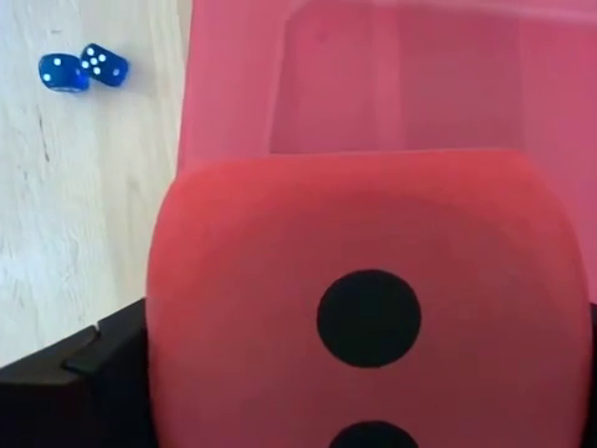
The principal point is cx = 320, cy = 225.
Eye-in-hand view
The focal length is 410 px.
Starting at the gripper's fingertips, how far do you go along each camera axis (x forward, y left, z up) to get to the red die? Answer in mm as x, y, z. [-46, 3, 7]
